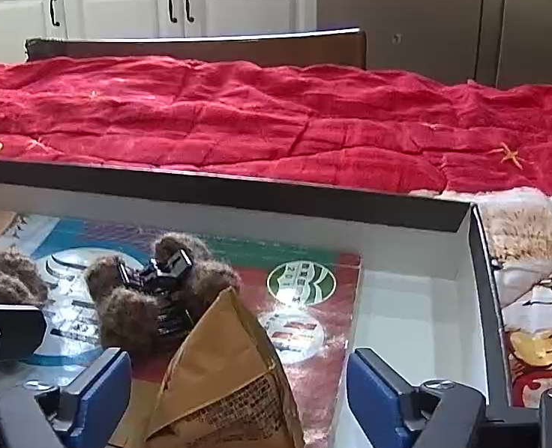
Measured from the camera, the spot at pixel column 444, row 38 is 123.2 cm away.
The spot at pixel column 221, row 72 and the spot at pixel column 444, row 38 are 90.5 cm apart.
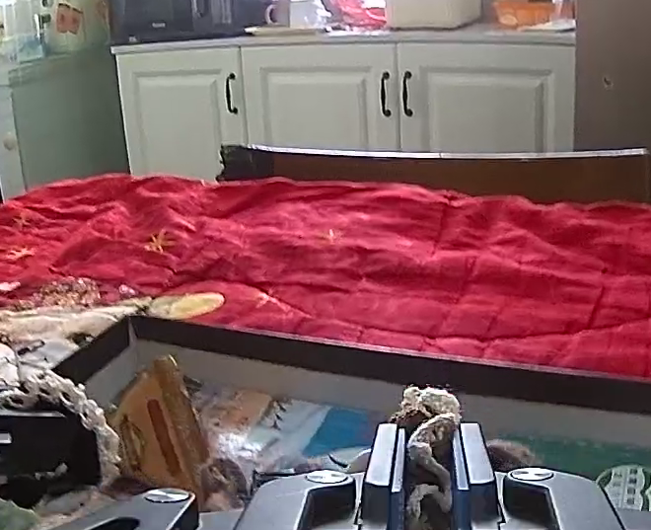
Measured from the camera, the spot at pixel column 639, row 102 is 123.4 cm away.
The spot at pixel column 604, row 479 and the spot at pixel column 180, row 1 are 197.9 cm apart.
